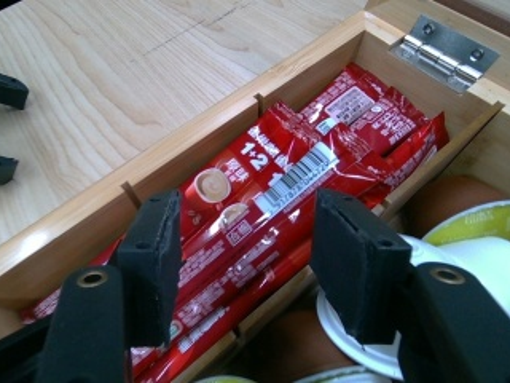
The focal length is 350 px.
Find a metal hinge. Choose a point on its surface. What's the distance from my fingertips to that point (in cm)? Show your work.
Where the fingertips would meet: pixel (245, 211), depth ≈ 11.2 cm
Metal hinge: pixel (447, 51), depth ≈ 15.5 cm
Ahead = object depth − fingertip depth = 15.5 − 11.2 = 4.3 cm
Right of the fingertips ≈ 9.5 cm
Down from the fingertips ≈ -7.0 cm
Straight-line distance = √(ahead² + right² + down²) = √(4.3² + 9.5² + (-7.0)²) = 12.6 cm
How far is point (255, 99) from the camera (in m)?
0.153
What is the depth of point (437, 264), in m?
0.070
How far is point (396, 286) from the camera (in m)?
0.072
